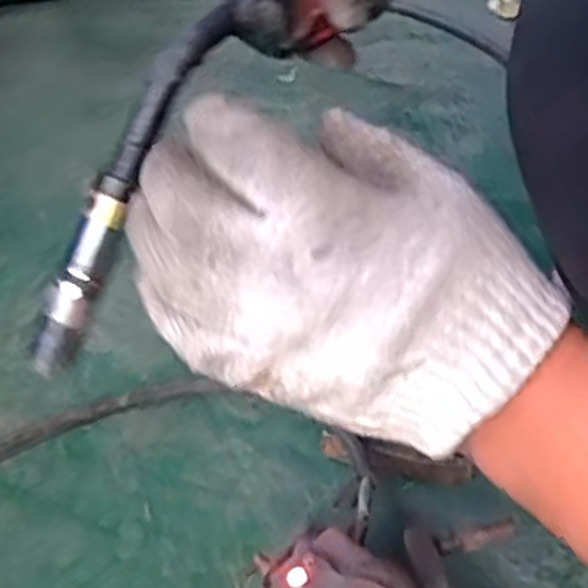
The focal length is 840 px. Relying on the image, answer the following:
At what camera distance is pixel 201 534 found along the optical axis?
20.39 inches

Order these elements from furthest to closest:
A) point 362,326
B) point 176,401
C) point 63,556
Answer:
point 176,401 > point 63,556 > point 362,326

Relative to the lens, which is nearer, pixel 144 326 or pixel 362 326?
pixel 362 326

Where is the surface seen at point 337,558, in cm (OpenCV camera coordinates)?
(2.1, 12.1, 38.9)

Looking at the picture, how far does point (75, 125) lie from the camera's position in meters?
0.98

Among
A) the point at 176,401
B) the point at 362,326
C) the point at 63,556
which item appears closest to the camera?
the point at 362,326

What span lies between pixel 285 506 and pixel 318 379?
0.26 meters

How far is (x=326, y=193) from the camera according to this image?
28.2cm

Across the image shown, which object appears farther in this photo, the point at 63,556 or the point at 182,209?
the point at 63,556

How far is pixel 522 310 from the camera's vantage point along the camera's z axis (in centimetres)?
28.5

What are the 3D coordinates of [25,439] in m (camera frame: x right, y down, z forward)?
(-0.176, 0.096, 0.575)

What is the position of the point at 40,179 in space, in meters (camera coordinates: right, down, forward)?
(-0.254, -0.117, 0.868)

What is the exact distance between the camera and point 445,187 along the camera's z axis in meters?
0.31

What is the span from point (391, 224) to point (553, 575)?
1.026 ft

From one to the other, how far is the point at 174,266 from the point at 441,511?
299 mm

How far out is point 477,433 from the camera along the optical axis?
0.951 ft

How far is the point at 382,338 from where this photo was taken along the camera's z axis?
28.1 cm

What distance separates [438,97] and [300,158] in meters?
0.84

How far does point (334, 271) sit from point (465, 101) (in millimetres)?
854

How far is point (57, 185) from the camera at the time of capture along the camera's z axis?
858 millimetres

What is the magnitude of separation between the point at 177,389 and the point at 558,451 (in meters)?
0.37

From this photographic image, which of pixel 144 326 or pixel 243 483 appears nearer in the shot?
pixel 243 483

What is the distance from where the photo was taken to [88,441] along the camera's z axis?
1.890 feet
